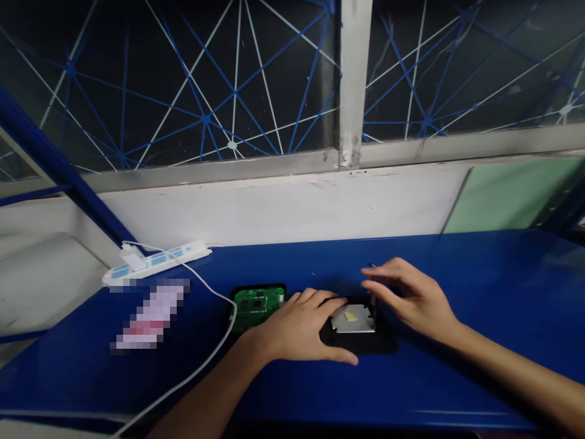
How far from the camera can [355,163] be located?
49.0cm

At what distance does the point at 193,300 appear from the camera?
405mm

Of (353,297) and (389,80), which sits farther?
(389,80)

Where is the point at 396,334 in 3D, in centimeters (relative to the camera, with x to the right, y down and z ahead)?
(15.3, 22.4, 29.1)

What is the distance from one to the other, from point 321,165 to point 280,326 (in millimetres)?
454

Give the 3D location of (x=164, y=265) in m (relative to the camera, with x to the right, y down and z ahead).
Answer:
(-0.334, 0.156, 0.490)

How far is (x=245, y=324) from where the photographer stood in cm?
32.0

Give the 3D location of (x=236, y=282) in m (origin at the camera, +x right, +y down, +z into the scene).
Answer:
(-0.124, 0.181, 0.419)

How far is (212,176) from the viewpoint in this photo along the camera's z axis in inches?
20.66

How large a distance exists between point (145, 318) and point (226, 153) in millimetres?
492

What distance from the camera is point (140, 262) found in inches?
18.30

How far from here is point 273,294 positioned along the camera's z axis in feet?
1.242

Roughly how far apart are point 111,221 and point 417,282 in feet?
2.294

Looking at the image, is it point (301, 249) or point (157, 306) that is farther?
point (301, 249)

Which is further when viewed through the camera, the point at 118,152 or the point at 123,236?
the point at 123,236

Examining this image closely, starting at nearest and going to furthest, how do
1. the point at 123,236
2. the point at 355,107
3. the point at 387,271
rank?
the point at 387,271 < the point at 355,107 < the point at 123,236

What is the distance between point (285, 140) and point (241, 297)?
0.474 m

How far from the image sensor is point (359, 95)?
1.292 ft

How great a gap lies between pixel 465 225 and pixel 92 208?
99.7 centimetres

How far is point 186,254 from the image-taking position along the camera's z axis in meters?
0.517

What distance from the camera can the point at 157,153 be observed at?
0.487 meters

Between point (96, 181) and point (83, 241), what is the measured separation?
28.8 centimetres

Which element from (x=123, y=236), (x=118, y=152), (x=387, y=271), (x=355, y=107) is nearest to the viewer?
(x=387, y=271)
